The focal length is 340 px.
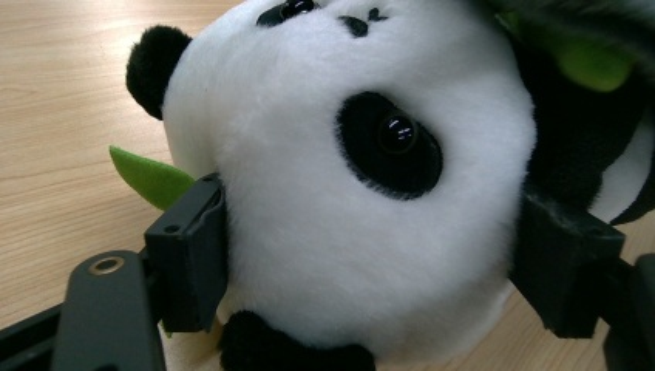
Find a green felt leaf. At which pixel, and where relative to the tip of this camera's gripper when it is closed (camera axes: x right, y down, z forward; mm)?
(145, 178), offset (-70, -10, -3)

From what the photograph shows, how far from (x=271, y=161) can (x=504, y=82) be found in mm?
60

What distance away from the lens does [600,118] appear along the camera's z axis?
8.4cm

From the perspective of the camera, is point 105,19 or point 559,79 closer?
point 559,79

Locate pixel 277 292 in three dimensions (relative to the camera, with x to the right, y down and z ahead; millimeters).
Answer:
(-11, 23, 73)

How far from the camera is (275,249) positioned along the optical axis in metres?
0.073

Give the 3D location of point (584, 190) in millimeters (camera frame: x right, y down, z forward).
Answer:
(62, 1, 80)

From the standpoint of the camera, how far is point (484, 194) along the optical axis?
0.236 ft

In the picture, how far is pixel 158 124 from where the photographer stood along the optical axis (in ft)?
0.618

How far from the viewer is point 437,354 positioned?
3.09 inches

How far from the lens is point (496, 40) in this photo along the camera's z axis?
0.259ft

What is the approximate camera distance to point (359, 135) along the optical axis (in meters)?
0.072

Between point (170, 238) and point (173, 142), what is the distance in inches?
2.09

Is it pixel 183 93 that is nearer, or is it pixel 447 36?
pixel 447 36

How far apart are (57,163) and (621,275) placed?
0.675 feet

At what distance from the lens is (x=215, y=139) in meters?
0.084

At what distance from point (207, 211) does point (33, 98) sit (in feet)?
0.590

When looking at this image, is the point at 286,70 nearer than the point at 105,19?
Yes
